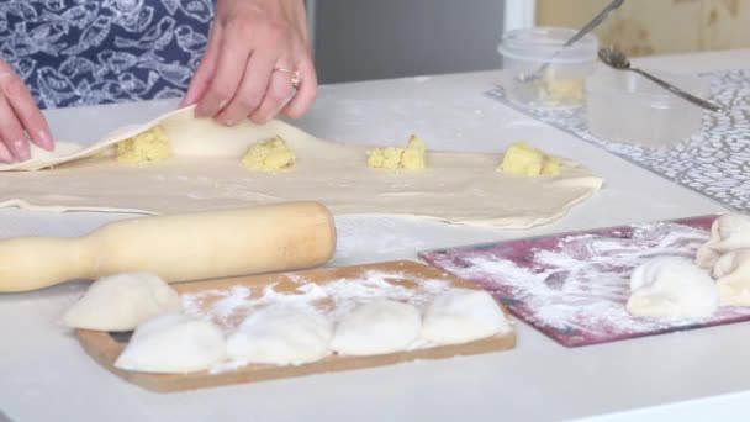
the metal spoon near <624, 64> / the wooden cutting board near <292, 286> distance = 0.69 m
larger object (the wooden cutting board near <292, 286> vs the plastic container near <643, 107>) = the wooden cutting board
distance from camera to the plastic container near <643, 107> = 1.93 m
shallower of the wooden cutting board near <292, 286> and the metal spoon near <624, 64> = the wooden cutting board
